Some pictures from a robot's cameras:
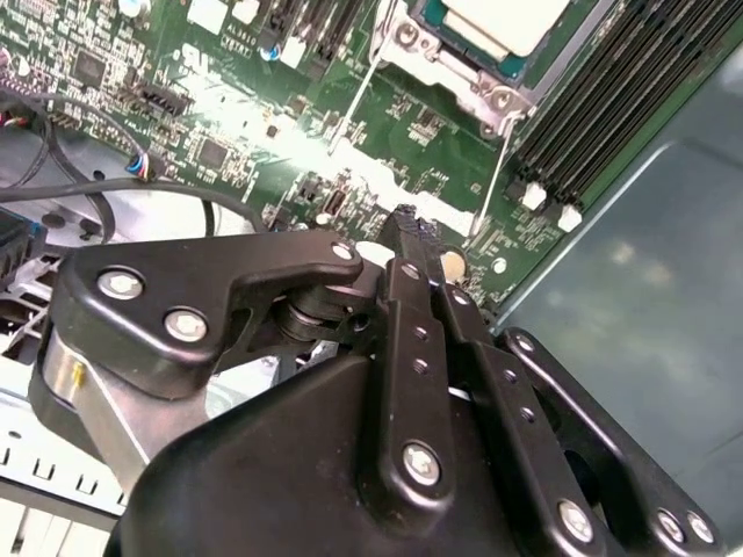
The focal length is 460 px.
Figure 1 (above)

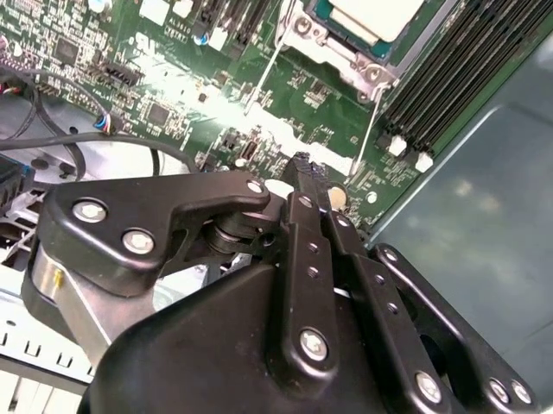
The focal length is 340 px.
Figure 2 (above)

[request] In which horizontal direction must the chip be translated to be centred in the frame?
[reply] right
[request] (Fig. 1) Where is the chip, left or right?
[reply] left
